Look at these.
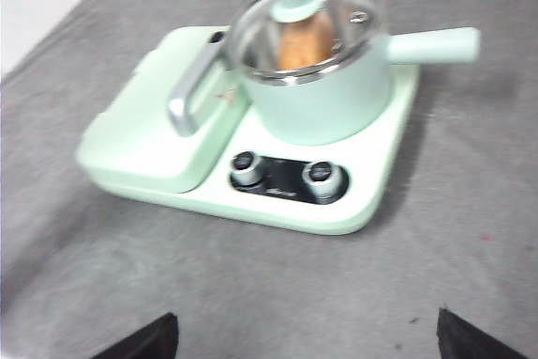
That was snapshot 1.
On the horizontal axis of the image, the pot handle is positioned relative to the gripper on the right.
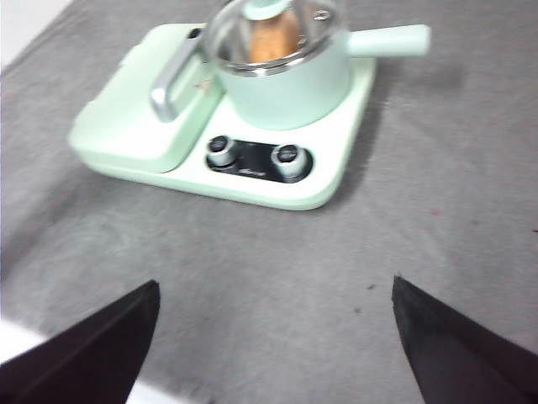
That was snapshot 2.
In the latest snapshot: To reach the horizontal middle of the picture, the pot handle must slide left.
